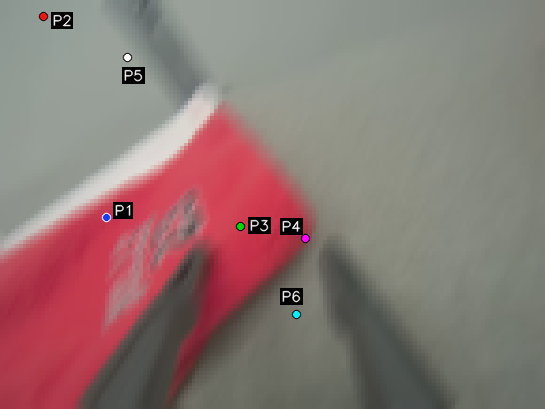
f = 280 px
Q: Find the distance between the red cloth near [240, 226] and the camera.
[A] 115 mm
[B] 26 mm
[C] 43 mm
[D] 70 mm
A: A
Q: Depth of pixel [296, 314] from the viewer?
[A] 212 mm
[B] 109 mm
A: B
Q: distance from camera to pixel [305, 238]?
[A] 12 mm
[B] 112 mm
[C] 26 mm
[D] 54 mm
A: B
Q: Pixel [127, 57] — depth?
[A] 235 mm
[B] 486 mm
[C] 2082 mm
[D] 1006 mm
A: B
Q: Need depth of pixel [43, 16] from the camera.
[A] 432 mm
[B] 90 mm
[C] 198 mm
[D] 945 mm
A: A
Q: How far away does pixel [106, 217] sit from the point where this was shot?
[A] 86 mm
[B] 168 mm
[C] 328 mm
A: B
